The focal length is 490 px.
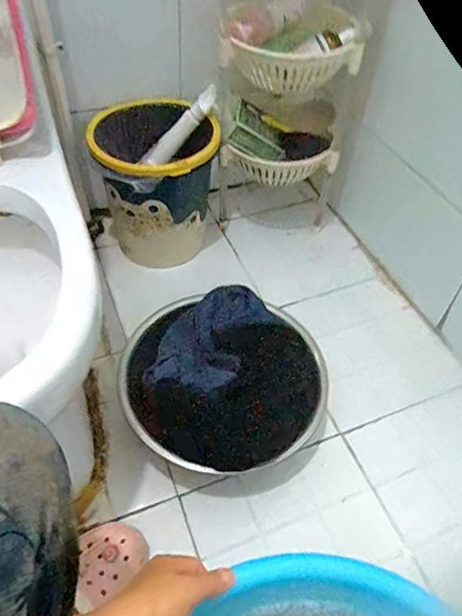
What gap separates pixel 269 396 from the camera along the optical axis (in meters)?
0.74

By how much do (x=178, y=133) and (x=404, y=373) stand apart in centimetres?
66.8

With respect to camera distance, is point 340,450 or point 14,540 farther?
point 340,450

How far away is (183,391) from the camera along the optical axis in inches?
28.62

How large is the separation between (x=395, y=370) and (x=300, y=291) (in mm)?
267

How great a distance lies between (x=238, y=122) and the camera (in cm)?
102.3

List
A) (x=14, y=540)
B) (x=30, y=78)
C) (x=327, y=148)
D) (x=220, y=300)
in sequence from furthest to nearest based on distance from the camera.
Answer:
(x=327, y=148) → (x=220, y=300) → (x=30, y=78) → (x=14, y=540)

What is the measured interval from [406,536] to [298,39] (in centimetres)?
90.1

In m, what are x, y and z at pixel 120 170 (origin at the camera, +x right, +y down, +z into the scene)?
(-0.194, -0.243, 0.857)

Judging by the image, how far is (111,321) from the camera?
103.6cm

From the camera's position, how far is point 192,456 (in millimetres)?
719

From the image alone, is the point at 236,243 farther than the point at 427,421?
Yes

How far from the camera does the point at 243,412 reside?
0.73m

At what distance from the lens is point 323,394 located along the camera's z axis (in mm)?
763

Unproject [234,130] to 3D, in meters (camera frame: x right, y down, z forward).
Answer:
(0.007, -0.375, 1.027)

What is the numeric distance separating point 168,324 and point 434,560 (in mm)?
550

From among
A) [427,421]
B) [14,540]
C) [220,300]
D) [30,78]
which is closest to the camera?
[14,540]

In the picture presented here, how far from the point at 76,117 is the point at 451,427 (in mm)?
963

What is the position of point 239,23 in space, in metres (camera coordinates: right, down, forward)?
(0.017, -0.536, 0.912)

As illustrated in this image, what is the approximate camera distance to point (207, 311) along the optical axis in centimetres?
79.6

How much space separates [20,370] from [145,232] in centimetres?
60.0

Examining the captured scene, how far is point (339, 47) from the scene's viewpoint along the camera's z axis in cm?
85.5

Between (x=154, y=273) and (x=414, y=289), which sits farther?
(x=414, y=289)
